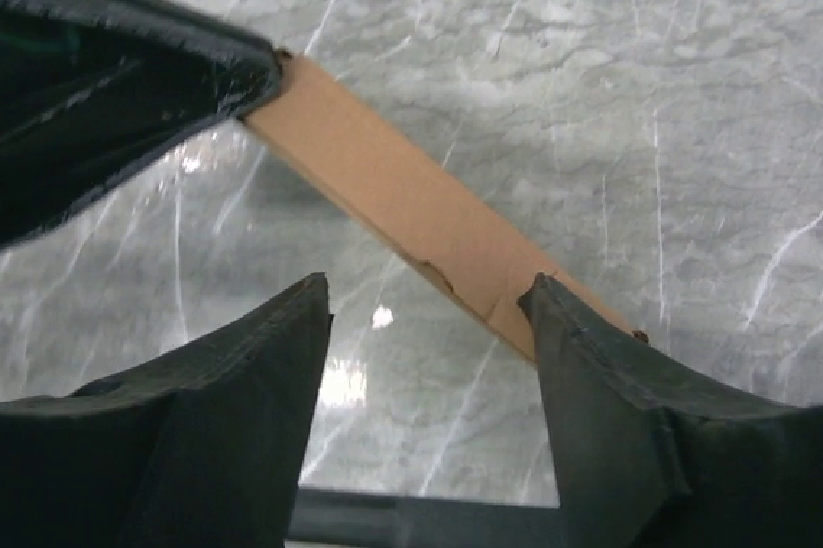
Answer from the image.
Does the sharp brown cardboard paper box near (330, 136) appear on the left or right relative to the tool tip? Left
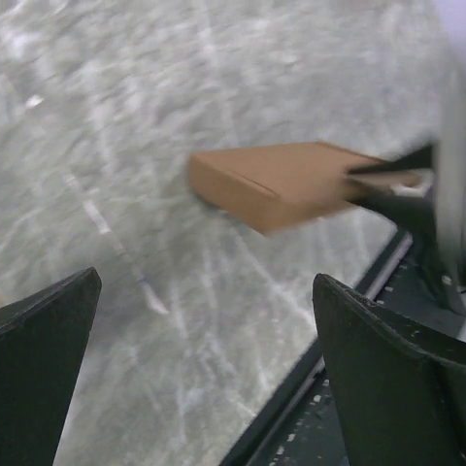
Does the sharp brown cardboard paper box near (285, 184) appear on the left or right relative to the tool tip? Right
